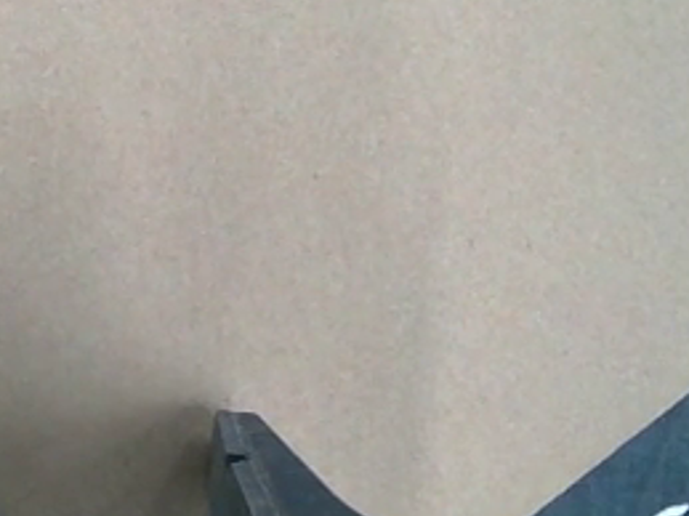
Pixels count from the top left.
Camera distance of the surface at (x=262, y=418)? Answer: 15.2 centimetres
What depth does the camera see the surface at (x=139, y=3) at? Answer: 14.2 centimetres
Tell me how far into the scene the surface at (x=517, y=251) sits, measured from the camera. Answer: 17.2 centimetres
